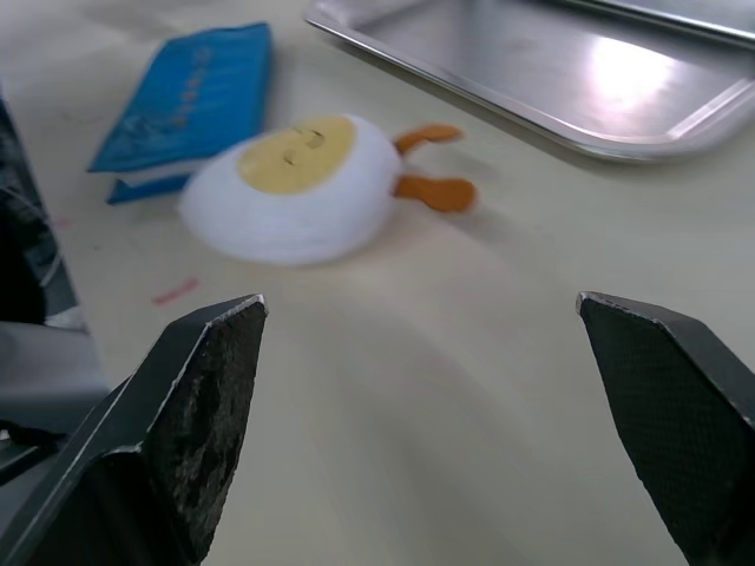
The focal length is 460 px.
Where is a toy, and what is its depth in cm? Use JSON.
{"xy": [297, 195], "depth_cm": 17.9}
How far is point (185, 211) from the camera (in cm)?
20.1
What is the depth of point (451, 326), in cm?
17.1
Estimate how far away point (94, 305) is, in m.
0.206
